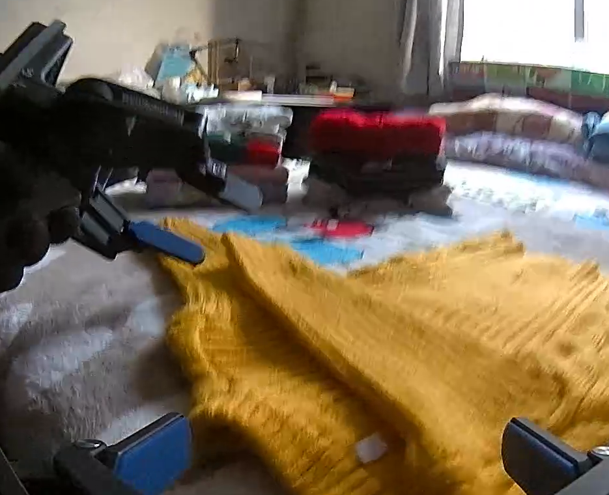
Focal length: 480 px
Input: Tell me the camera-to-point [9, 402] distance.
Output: around 0.254m
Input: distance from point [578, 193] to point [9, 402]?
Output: around 1.147m
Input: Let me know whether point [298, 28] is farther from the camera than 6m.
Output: nope
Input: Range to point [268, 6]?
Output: around 2.299m
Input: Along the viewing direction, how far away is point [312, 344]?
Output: around 0.243m
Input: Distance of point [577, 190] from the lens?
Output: around 1.079m
